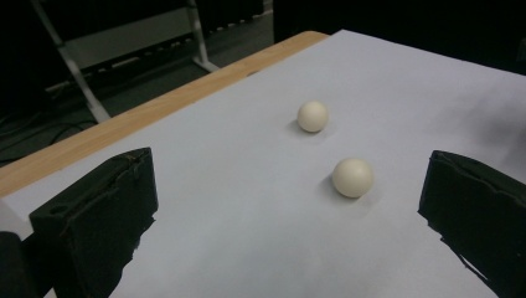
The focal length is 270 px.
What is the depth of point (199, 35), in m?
1.75
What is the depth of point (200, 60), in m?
1.88
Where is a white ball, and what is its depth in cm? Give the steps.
Location: (352, 176)
Endpoints: (333, 177), (372, 177)
Apparent span = 372 - 333 = 39 px
Physical span: about 3.7 cm
Depth = focal length * physical span / apparent span = 270 * 3.7 / 39 = 25.6 cm
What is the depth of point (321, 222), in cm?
26.1
